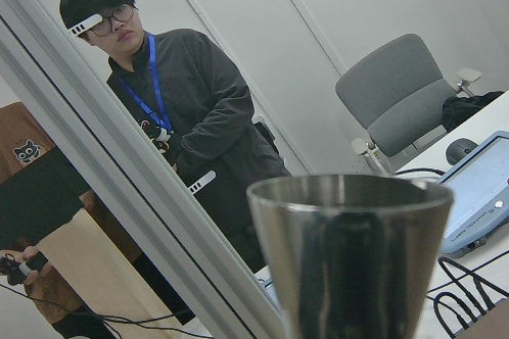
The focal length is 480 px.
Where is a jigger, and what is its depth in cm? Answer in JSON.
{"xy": [350, 242], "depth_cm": 21.5}
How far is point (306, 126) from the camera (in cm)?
242.6
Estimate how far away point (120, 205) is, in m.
0.434
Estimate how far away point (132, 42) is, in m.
1.366
